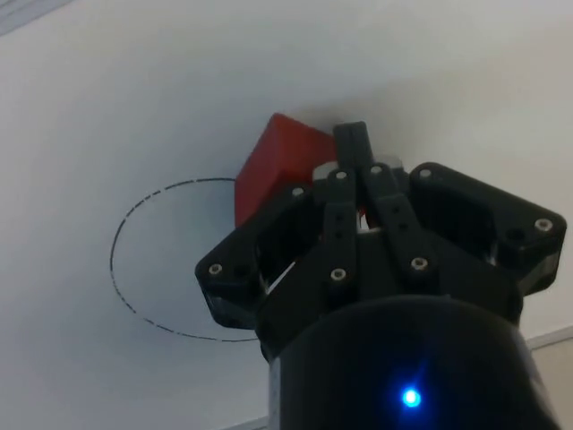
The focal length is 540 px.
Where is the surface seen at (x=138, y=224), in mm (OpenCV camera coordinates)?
(-86, 0, 312)

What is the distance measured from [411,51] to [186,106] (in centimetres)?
11.0

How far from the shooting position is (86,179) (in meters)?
0.289

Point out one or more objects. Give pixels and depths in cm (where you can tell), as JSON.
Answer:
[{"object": "circle", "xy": [133, 287], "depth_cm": 34.6}, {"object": "cube", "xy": [274, 167]}]

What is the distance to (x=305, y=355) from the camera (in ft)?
0.384

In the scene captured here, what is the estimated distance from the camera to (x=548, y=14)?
0.819 feet

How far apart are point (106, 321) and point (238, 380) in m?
0.120

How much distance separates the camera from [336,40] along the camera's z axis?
0.249 m

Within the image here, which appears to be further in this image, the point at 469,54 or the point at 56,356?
the point at 56,356

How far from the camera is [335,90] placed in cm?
26.5

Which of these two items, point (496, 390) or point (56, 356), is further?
point (56, 356)

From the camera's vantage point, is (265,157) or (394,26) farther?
(265,157)

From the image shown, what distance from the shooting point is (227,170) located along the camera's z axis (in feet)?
0.956

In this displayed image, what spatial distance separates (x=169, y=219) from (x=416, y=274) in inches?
8.14

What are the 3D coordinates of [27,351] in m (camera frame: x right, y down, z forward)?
(-0.182, 0.089, 0.383)

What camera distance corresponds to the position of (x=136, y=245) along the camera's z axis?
1.056 feet

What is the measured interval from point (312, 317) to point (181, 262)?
0.699 feet

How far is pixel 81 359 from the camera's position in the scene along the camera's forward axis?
394 mm
